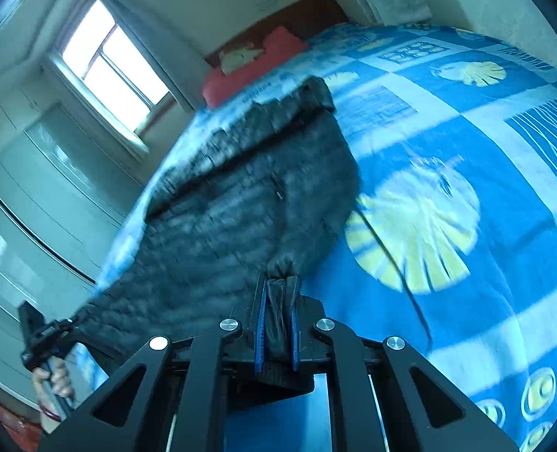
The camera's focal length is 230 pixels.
The camera is separated from the spot at 333,60 by sixty centimetres.
The distance between the camera and the spot at 317,123 comes out to thirty-three centimetres.
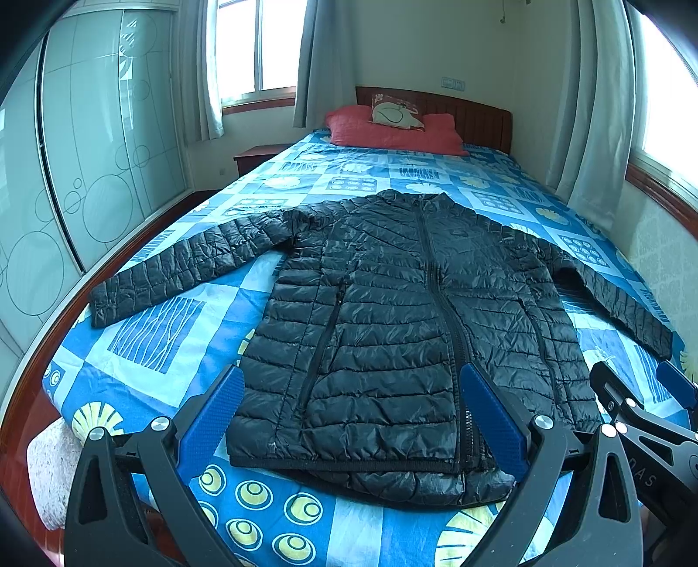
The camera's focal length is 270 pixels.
The camera is separated from the spot at 390,495 by eighteen centimetres.
The distance between the camera and the spot at 362,345 comes out to thirty-two centimetres.
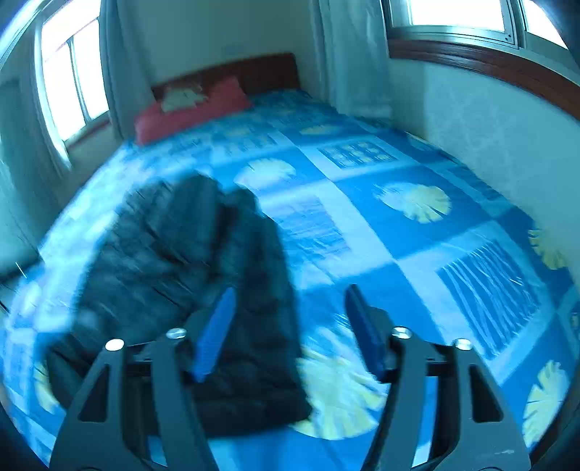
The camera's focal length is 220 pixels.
The camera is separated from the spot at 174,137 by one hundred seven centimetres.
The distance between the camera and the spot at 231,50 comes out to one hundred twenty-nine centimetres.
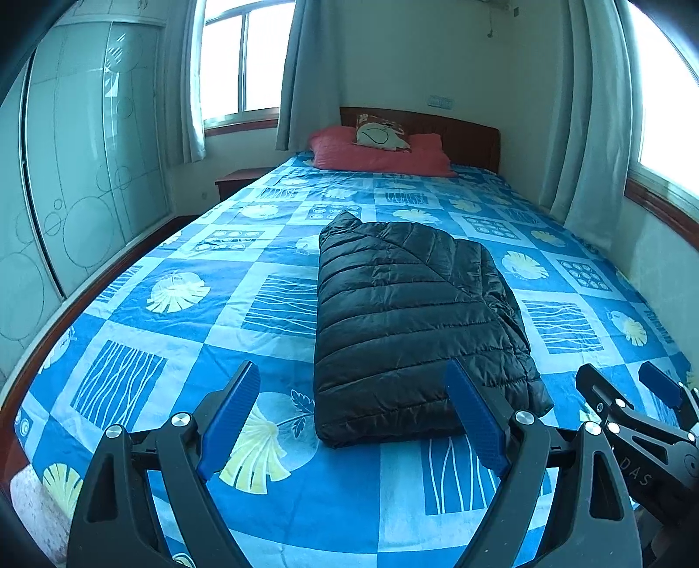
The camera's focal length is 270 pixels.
The camera is separated from the spot at 494,451 by six centimetres.
The distance between the camera and the spot at 382,197 comes out to ninety-three centimetres.
